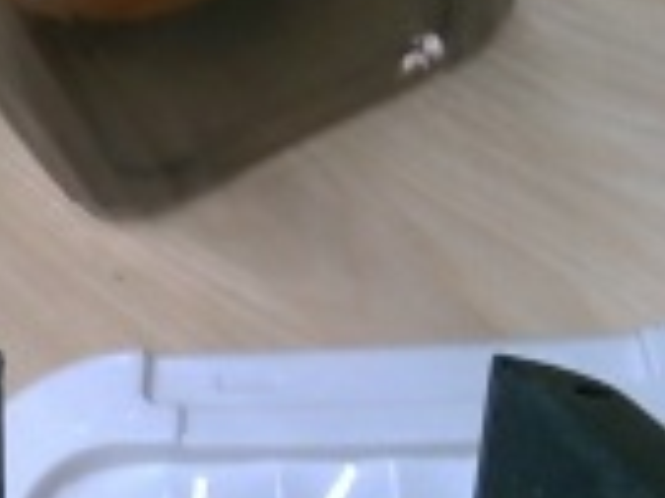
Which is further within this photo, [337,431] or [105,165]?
[105,165]

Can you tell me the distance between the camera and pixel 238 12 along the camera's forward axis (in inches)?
8.96

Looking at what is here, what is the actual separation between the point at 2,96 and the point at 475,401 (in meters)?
0.119

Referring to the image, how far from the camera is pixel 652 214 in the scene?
0.242 m

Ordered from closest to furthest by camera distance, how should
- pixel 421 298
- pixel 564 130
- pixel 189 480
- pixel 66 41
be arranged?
1. pixel 189 480
2. pixel 66 41
3. pixel 421 298
4. pixel 564 130

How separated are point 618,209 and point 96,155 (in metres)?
0.115

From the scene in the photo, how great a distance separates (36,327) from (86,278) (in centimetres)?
1.8

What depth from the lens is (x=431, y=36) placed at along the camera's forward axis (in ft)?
0.865

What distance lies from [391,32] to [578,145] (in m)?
0.049

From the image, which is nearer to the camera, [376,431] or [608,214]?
[376,431]

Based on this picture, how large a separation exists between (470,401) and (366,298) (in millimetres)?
51

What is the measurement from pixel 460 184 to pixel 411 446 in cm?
8.3

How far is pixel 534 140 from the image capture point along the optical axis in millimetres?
261

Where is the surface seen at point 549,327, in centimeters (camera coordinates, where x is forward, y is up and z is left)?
(23.0, -1.7, -4.3)

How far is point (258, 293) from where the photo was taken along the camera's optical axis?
250 millimetres

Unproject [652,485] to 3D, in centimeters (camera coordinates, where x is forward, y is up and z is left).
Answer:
(8.1, -1.7, -2.3)

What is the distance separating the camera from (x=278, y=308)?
24.6 centimetres

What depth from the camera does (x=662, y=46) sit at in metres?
0.271

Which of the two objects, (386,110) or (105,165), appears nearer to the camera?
(105,165)

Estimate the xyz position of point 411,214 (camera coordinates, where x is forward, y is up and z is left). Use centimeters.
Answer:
(25.5, 0.7, -1.7)

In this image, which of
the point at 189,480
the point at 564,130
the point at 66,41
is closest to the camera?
the point at 189,480

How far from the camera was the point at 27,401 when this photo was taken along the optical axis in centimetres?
19.9

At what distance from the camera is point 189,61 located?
9.16 inches
